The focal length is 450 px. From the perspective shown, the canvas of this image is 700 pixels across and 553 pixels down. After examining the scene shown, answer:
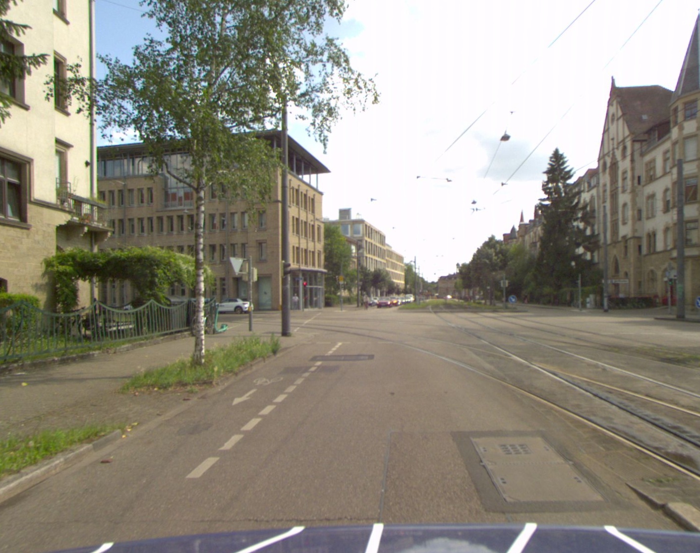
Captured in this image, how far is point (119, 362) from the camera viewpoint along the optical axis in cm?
1151

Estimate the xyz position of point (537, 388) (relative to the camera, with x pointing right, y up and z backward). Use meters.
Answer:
(3.69, -2.19, -8.50)

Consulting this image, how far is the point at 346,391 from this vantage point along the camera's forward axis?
8.04m

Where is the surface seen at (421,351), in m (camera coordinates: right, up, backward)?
(2.46, -2.56, -15.02)

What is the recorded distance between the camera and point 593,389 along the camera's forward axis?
830 centimetres

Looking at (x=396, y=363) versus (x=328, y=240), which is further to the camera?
(x=328, y=240)

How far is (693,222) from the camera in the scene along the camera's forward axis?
118 feet

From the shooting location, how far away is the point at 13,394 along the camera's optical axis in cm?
796

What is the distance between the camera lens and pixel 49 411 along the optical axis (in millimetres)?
6964

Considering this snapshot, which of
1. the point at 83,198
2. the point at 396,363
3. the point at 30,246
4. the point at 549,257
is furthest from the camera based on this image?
the point at 549,257

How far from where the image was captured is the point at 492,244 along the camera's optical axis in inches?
2093

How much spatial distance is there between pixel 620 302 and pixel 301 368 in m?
42.6

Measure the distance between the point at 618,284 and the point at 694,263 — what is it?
7.15 meters

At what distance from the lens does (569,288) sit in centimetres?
5447

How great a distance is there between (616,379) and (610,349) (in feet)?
18.7

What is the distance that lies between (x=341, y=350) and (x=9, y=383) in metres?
7.84

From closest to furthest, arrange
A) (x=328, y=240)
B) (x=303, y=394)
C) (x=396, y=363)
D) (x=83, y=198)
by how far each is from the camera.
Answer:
(x=303, y=394)
(x=396, y=363)
(x=83, y=198)
(x=328, y=240)

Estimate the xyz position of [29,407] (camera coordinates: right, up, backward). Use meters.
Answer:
(-4.83, -2.01, -7.08)

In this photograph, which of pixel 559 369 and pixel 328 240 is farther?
pixel 328 240

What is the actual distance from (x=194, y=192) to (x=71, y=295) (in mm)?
9016

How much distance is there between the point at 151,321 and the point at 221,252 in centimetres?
3421

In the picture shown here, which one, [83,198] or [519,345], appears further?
[83,198]

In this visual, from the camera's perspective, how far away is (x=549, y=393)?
805 cm
